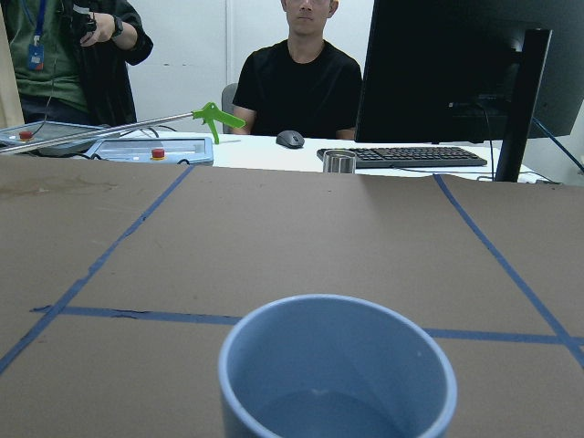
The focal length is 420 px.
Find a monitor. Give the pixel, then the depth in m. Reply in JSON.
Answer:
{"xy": [451, 69], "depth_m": 0.734}

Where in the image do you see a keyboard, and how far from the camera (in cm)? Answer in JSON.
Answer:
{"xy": [420, 156], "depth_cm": 115.4}

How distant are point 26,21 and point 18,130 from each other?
23.51 inches

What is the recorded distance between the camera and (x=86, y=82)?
1.576 m

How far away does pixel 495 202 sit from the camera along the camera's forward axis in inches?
23.85

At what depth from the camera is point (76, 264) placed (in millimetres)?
398

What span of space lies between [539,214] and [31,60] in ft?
5.550

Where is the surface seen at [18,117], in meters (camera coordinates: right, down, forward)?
(-0.889, -0.325, 1.362)

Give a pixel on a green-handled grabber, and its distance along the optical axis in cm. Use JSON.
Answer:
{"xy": [213, 118], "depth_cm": 122.9}

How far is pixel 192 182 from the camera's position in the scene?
2.062 feet

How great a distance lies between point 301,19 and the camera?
1.417 meters

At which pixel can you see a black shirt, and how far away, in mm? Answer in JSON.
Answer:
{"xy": [307, 86], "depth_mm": 1501}

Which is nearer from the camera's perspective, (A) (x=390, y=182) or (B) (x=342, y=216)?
(B) (x=342, y=216)

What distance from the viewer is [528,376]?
28.9cm

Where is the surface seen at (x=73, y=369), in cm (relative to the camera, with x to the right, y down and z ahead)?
(-14.4, 9.9, 27.6)

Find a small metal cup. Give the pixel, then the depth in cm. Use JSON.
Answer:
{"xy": [339, 161], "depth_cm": 72.1}

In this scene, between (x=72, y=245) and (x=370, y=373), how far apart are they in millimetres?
362

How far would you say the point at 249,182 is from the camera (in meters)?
0.639

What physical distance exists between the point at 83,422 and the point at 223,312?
125mm

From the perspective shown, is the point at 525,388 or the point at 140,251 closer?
the point at 525,388

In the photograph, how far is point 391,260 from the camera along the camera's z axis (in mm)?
434

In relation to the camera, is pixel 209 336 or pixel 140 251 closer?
pixel 209 336
